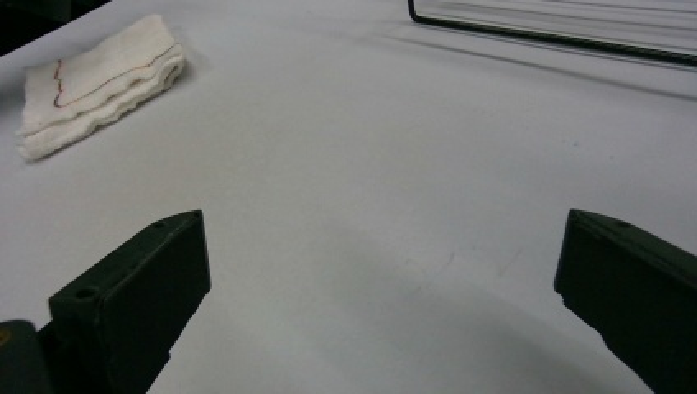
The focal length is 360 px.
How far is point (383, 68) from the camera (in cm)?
23.8
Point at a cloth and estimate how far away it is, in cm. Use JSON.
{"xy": [91, 86], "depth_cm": 29.7}
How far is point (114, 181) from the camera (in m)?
0.228
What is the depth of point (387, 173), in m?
0.177
